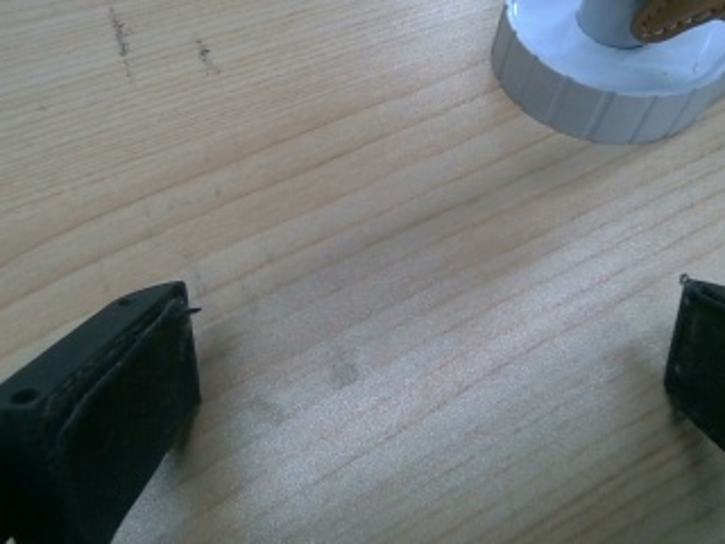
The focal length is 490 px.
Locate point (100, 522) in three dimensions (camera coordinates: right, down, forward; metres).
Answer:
(-0.032, 0.031, 0.062)

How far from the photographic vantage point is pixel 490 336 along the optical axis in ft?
0.325

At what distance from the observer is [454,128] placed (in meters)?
0.124

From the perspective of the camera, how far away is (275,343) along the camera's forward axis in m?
0.100

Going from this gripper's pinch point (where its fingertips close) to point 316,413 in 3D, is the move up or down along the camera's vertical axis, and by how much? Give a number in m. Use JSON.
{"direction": "down", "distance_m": 0.019}

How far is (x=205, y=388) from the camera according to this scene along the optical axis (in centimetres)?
9.6

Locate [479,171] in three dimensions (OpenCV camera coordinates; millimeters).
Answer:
(28, -24, 118)

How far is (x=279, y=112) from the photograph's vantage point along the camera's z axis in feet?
0.422

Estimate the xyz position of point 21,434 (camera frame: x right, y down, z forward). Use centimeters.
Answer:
(-3.6, 1.7, 5.3)

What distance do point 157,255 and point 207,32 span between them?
0.240ft

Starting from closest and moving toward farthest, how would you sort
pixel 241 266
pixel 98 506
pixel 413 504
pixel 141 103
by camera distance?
pixel 98 506 → pixel 413 504 → pixel 241 266 → pixel 141 103

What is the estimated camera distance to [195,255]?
110 millimetres

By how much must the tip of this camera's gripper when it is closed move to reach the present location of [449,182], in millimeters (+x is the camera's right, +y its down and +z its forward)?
(7, -29, 4)

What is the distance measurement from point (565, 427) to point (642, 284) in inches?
1.44

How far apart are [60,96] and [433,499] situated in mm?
136

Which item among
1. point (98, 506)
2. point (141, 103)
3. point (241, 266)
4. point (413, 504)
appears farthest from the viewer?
point (141, 103)

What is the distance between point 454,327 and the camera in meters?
0.100

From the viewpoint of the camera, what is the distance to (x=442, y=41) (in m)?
0.139

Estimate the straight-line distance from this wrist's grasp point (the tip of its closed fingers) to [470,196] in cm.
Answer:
2.8

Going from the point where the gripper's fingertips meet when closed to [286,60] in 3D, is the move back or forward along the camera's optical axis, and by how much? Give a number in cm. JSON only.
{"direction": "forward", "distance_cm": 2.4}

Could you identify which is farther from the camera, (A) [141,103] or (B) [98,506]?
(A) [141,103]

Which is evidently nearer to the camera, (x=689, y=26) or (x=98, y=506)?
(x=98, y=506)

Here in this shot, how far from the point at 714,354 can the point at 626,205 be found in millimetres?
49

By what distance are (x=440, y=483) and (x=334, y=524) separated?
0.020 metres

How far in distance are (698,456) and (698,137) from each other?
7.9cm

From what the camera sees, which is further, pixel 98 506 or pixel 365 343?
pixel 365 343

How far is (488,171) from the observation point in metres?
0.118
